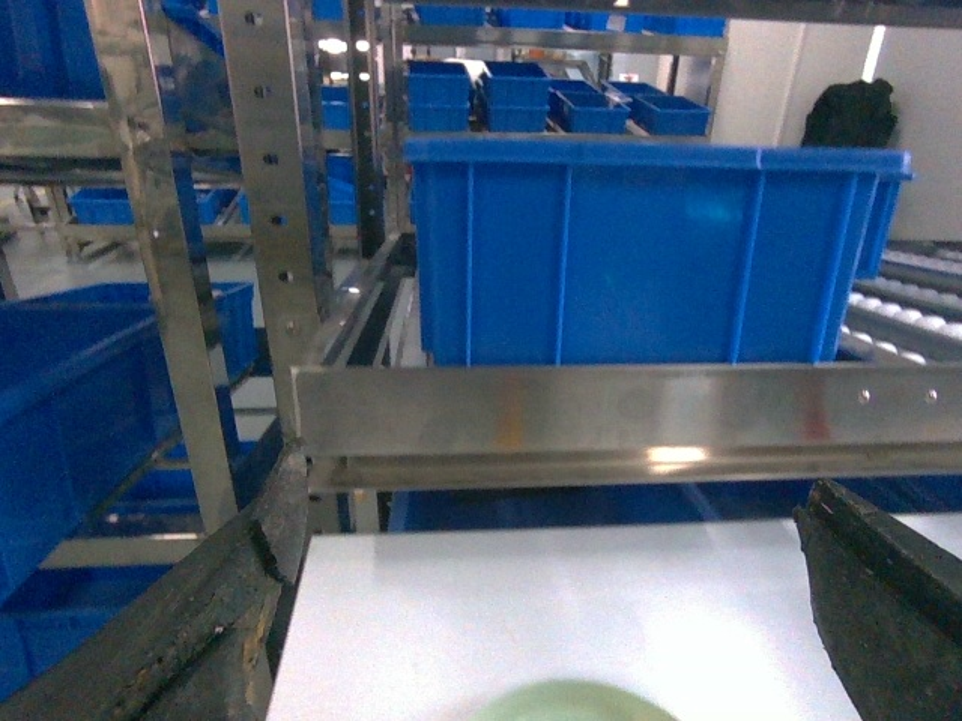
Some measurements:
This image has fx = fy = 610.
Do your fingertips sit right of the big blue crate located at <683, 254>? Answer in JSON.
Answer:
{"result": false}
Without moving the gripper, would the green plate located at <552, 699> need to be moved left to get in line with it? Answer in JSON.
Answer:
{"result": true}
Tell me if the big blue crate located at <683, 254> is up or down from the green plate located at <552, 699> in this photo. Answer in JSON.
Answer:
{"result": "up"}
